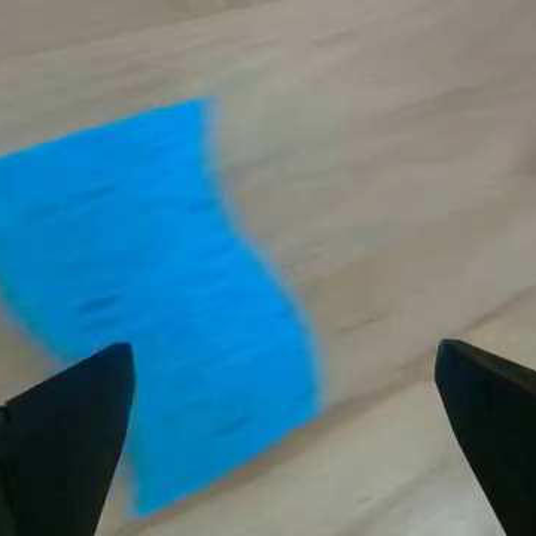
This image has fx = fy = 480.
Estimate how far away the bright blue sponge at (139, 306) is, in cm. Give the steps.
Real size ≈ 7.2 cm
Opposite edges: (46, 347), (255, 256)
Apparent size = √((255 - 46)² + (347 - 256)²) = 228 px
Distance = focal length × real size / apparent size = 480 × 7.2 / 228 = 15.2 cm
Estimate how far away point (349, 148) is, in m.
0.178
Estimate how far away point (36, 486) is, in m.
0.066
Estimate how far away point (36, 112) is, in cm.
13.6
